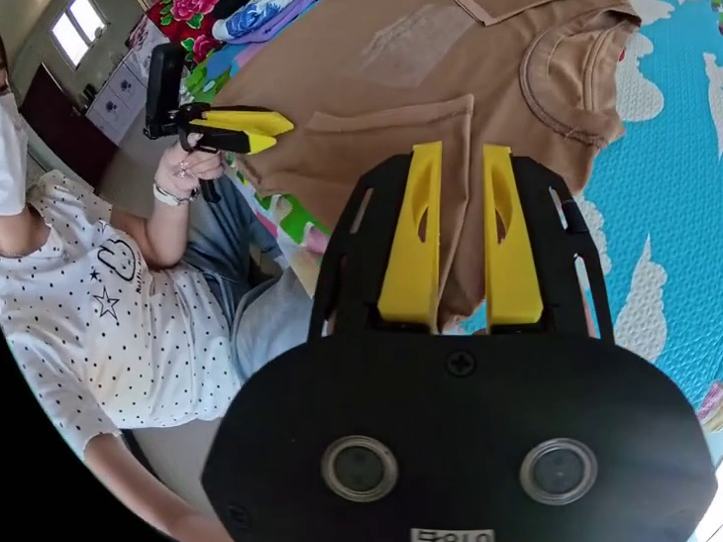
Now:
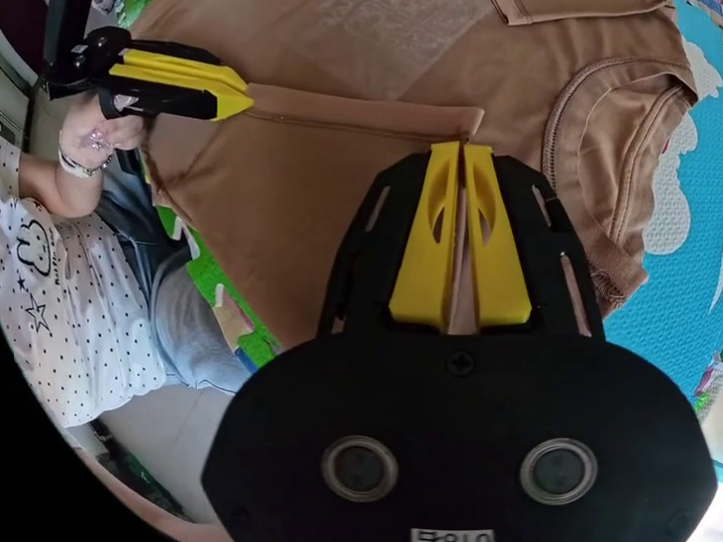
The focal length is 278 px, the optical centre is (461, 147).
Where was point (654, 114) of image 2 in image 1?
[602, 38]
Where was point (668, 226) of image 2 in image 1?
[640, 102]
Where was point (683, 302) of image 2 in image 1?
[684, 153]
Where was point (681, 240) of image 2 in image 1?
[659, 108]
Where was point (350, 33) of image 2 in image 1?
[385, 60]
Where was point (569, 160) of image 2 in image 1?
[542, 81]
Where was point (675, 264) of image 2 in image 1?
[660, 125]
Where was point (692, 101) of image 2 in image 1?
[638, 22]
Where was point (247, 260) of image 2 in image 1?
[329, 194]
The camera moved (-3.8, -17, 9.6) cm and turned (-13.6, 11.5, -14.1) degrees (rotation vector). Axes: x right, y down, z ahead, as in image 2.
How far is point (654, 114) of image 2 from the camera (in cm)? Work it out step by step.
Same point in image 1: (602, 38)
Lens distortion: too large to triangulate
Depth ≈ 28.1 cm
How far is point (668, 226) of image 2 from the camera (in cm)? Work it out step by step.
Same point in image 1: (640, 102)
Lens distortion: too large to triangulate
Depth ≈ 24.4 cm
